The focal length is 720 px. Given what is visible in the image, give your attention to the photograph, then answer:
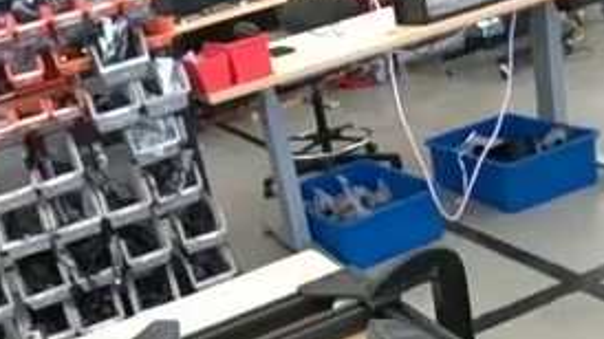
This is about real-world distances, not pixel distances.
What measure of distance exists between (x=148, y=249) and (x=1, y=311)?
0.488 meters

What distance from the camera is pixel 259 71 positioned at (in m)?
2.244

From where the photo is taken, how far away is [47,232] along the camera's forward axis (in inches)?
80.04

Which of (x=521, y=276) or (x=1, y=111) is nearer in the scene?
(x=1, y=111)

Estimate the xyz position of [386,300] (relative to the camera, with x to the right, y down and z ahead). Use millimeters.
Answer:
(70, 112, 618)

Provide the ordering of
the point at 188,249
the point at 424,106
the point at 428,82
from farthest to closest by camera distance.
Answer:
the point at 428,82 > the point at 424,106 > the point at 188,249

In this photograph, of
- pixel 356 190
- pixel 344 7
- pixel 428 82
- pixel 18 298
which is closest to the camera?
pixel 18 298

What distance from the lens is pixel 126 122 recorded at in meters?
2.092

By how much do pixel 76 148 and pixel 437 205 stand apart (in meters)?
1.309

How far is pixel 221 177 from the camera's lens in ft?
12.275

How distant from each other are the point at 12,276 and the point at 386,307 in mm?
1699

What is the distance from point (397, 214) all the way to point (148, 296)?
0.913 meters

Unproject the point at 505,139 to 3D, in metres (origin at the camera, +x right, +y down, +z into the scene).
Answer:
(0.788, -0.109, 2.981)

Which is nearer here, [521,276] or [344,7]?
[521,276]

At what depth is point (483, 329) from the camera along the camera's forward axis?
208.4 cm

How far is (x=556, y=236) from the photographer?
8.282ft

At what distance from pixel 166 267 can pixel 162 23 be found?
0.752m

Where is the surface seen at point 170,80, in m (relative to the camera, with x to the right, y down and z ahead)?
(-0.394, -0.263, 2.117)

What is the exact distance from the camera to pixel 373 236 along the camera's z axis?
8.319 ft

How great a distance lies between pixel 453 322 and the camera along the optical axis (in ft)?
2.093

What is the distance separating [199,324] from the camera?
2.172 ft

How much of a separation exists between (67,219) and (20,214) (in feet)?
0.451
